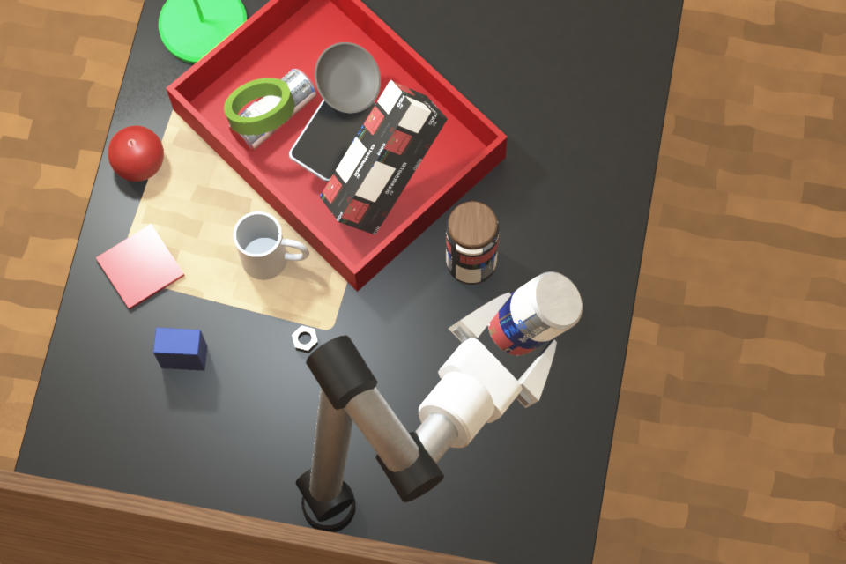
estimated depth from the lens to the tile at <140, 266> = 8.3 ft
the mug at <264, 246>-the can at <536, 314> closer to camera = The can
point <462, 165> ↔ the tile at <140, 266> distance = 1.6 ft
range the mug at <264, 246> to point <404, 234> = 0.7 ft
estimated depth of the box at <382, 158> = 8.0 ft
